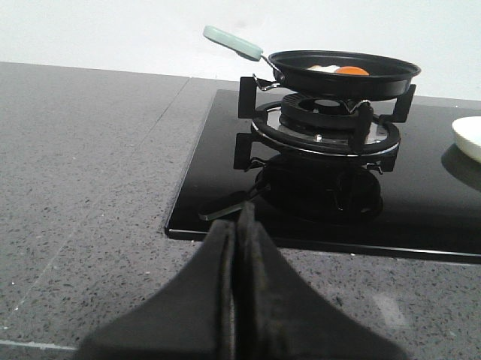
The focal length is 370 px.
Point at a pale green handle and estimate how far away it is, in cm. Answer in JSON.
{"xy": [214, 34], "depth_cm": 36.1}
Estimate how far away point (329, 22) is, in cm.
67.2
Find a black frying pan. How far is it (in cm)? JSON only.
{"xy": [388, 80], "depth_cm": 35.2}
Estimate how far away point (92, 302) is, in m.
0.19
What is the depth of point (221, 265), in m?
0.09
